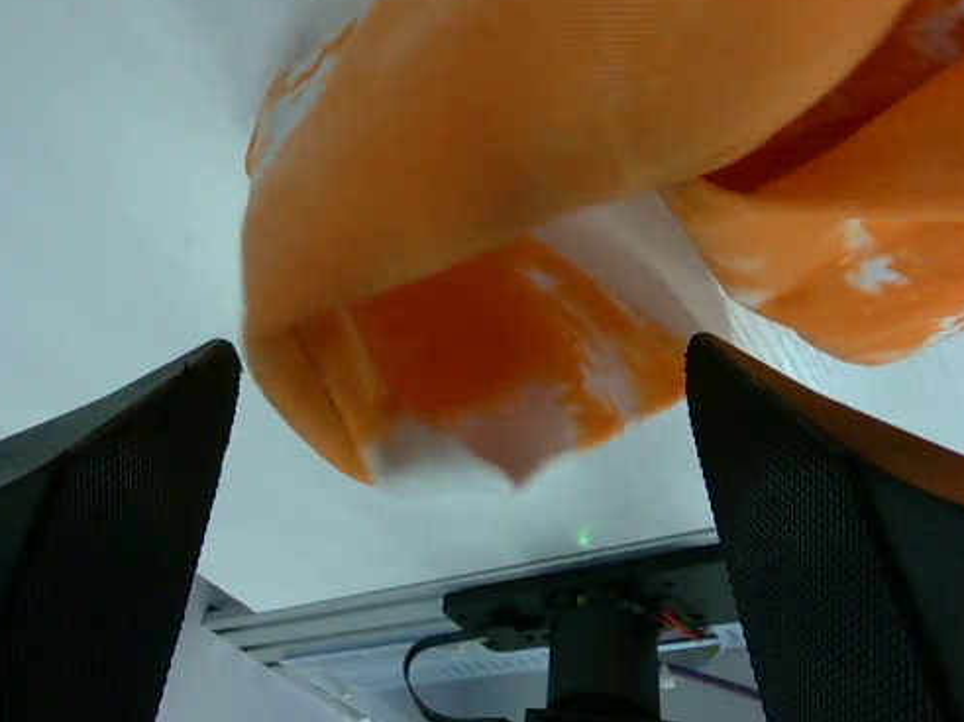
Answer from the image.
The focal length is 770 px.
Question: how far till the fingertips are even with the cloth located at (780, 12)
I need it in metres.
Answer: 0.019 m

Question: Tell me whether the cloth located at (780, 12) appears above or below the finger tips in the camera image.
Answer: above

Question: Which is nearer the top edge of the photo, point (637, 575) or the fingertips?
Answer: the fingertips

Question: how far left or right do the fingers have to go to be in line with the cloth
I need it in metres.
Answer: right by 0.049 m

